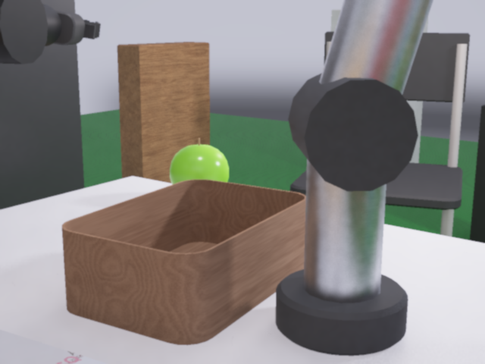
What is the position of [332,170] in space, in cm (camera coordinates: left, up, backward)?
(-6.4, 0.8, -48.7)

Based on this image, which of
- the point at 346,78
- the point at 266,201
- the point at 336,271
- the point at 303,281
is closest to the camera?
the point at 346,78

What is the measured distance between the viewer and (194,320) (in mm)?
529

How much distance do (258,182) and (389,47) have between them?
3.292 metres

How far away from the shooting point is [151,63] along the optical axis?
2181mm

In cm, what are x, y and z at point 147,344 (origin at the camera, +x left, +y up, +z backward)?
(7.4, -12.7, -53.3)

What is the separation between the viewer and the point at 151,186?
1024 millimetres

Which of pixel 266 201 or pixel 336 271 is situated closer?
pixel 336 271

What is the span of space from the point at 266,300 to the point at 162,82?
5.584 feet

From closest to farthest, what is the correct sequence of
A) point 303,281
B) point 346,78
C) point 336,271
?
point 346,78, point 336,271, point 303,281

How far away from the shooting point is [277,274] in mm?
634

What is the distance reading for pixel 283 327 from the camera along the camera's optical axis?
0.541m

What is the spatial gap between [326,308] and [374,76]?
17.6cm

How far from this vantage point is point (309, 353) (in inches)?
20.47

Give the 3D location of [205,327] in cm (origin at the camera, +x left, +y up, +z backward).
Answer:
(2.9, -11.4, -53.5)

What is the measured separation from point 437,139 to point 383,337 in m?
4.839

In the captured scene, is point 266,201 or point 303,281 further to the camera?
point 266,201

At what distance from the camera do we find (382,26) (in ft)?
1.571

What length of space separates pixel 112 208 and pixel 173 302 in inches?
6.05

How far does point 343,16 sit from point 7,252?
1.484 ft

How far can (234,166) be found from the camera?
4.170m

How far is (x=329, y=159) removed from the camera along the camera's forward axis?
1.591 feet

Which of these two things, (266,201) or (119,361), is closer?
(119,361)
